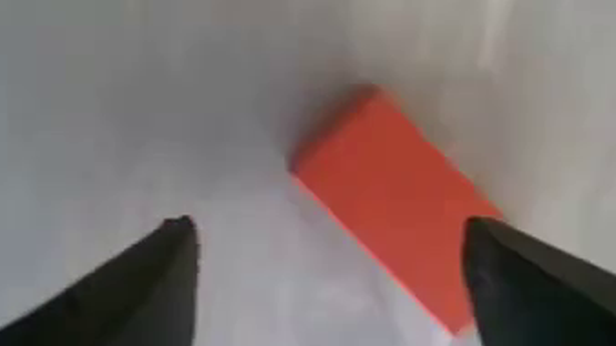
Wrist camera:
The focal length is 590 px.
Compute the depth of the red block at (381, 177) in camera coordinates.
Answer: 13.8cm
hand lined up w/ the red block at (381, 177) to within 3cm?
Answer: yes
